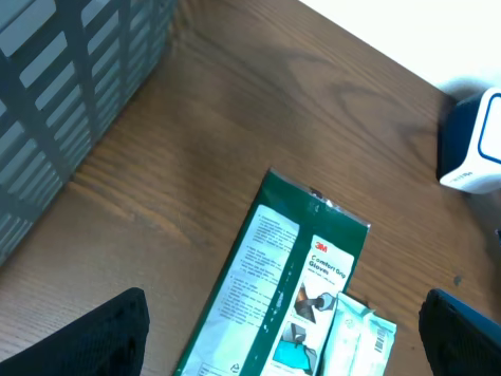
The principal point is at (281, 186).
What is the position of the barcode expressed in the camera frame? Axes: x forward, y left, z up. Answer in inches.
(14.9, -4.3, -6.3)
What move, in inches along the camera axes (x forward, y left, z up), would bring the gripper's fingertips exactly to the package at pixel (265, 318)?
(9.6, 0.6, -3.8)
